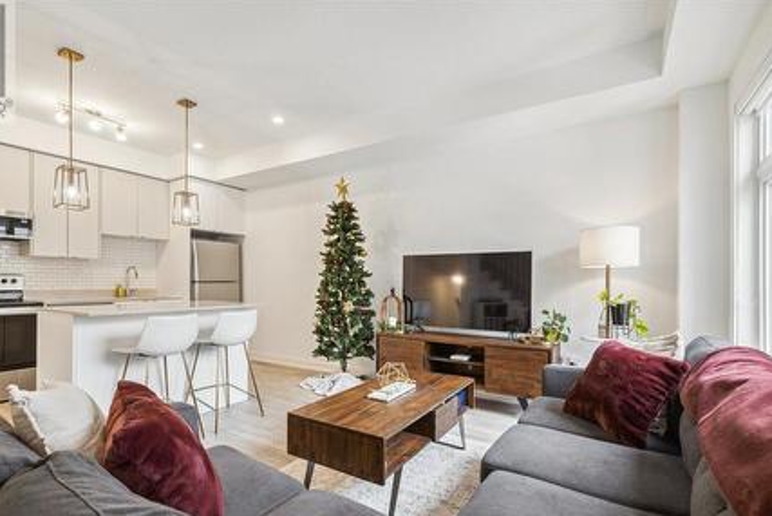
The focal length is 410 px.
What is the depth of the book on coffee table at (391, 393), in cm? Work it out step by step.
Edges: (372, 399), (413, 382)
True size ≈ 26.7 cm
Apparent size = √((413 - 372)² + (399 - 382)²) = 44 px
Distance = focal length · true size / apparent size = 410 · 26.7 / 44 = 248.8 cm
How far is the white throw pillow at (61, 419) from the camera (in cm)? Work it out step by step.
Edges: (11, 418), (104, 418)
True size ≈ 26.4 cm
Apparent size = 104 - 11 = 93 px
Distance = focal length · true size / apparent size = 410 · 26.4 / 93 = 116.4 cm
